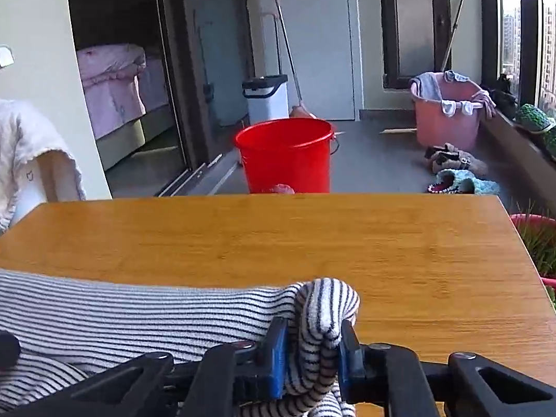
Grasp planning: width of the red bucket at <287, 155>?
0.293 m
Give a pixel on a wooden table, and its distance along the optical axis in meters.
<253, 238>, 0.331 m
